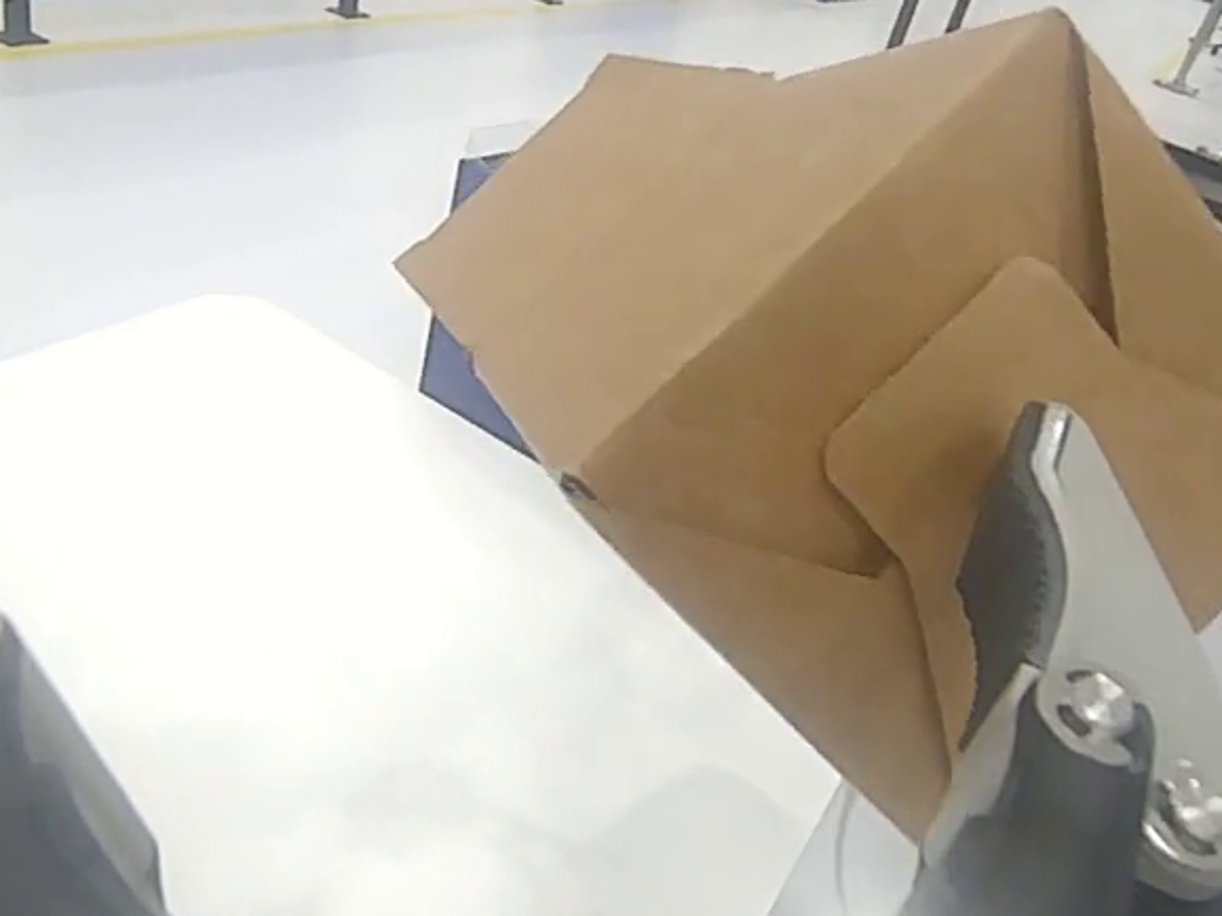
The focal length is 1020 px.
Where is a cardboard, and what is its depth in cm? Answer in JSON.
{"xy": [775, 321], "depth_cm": 12.2}
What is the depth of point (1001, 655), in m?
0.101
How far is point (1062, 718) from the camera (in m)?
0.081
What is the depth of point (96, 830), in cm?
7.5
